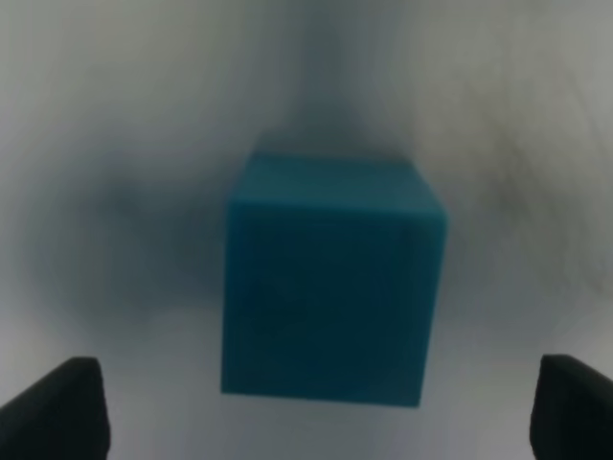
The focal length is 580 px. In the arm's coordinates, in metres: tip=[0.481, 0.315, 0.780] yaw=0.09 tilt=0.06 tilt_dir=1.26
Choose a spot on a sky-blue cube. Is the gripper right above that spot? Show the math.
Sky-blue cube: pixel (330, 277)
Going straight down, the gripper lands at: (327, 375)
Error right in the picture ≈ 0.000 m
Error up in the picture ≈ 0.026 m
Picture right, in the arm's axes = (cos(yaw), sin(yaw)) = (cos(0.09), sin(0.09)) = (0.996, 0.090)
Picture up, in the arm's axes = (-sin(yaw), cos(yaw)) = (-0.090, 0.996)
Move = error right × picture right + error up × picture up = 0.000 × (0.996, 0.090) + 0.026 × (-0.090, 0.996) = (-0.002, 0.026) m
Goal = tip + move = (0.481, 0.315) + (-0.002, 0.026) = (0.479, 0.341) m
Distance to move = √((-0.002)² + 0.026²) = 0.026 m
Lined up (within 0.02 m)? 0.026 ≥ 0.02, so no
